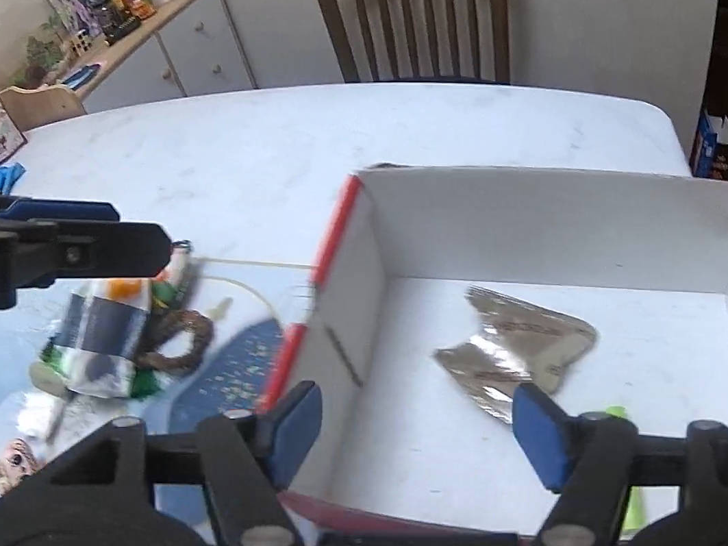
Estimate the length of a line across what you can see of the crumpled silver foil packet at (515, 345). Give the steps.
Actual span: about 7.9 cm
Edge pixels: (482, 409), (537, 305)
Span in pixels = sqrt((537 - 482)^2 + (409 - 305)^2) = 118 px
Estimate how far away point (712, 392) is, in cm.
30.7
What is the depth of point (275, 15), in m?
1.250
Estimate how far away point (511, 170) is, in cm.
31.6
